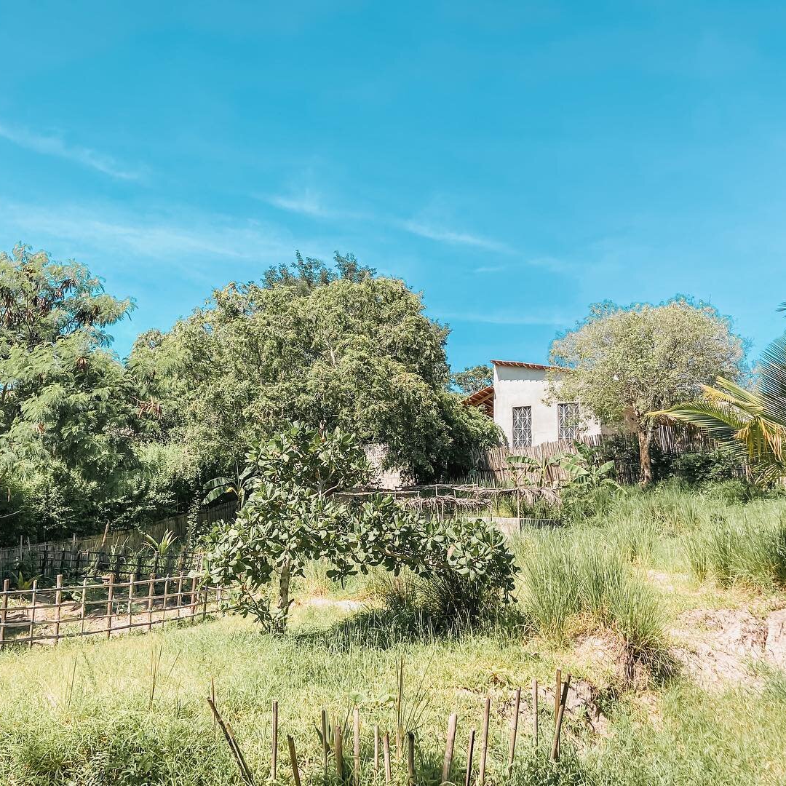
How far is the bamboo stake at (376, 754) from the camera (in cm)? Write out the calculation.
Edges: (376, 723), (376, 777)
Actual size ≈ 33.0 cm
Size in pixels = 777 - 723 = 54 px
Focal length ≈ 670 px
Depth = focal length * actual size / size in pixels = 670 * 33.0 / 54 = 409.4 cm
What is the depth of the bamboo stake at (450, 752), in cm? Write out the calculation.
Edges: (453, 713), (445, 783)
Actual size ≈ 39.4 cm
Size in pixels = sqrt((453 - 445)^2 + (783 - 713)^2) = 70 px
Depth = focal length * actual size / size in pixels = 670 * 39.4 / 70 = 377.1 cm
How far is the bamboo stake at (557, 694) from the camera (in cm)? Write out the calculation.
Edges: (559, 668), (556, 714)
Actual size ≈ 31.8 cm
Size in pixels = sqrt((559 - 556)^2 + (714 - 668)^2) = 46 px
Depth = focal length * actual size / size in pixels = 670 * 31.8 / 46 = 463.2 cm
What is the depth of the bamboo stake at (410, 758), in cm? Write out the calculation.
Edges: (410, 731), (411, 785)
Actual size ≈ 29.9 cm
Size in pixels = sqrt((411 - 410)^2 + (785 - 731)^2) = 54 px
Depth = focal length * actual size / size in pixels = 670 * 29.9 / 54 = 371.0 cm
